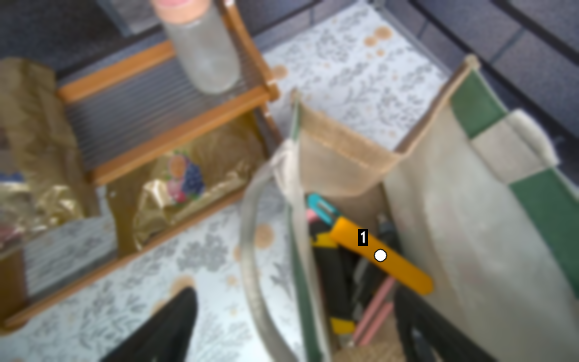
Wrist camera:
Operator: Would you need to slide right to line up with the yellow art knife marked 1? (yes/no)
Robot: Yes.
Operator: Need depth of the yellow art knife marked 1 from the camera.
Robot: Around 279 millimetres.
